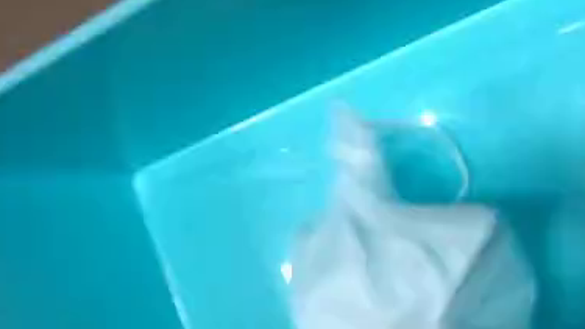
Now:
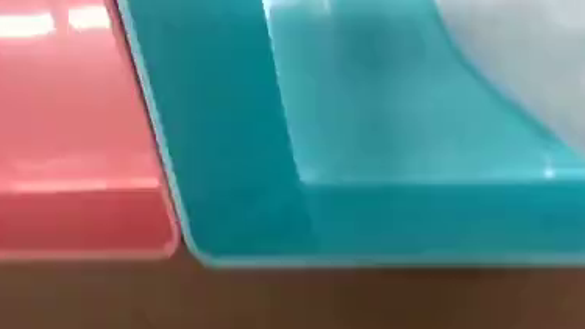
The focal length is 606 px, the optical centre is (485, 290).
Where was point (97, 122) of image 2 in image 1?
out of view
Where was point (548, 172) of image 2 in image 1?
out of view
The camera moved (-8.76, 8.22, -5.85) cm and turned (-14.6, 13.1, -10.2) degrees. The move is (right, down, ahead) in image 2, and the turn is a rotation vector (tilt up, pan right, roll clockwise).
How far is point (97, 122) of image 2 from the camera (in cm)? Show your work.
Same point in image 1: out of view, so can't triangulate
Estimated depth: about 37.4 cm
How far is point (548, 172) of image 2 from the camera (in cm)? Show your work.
Same point in image 1: out of view, so can't triangulate
Estimated depth: about 33.9 cm
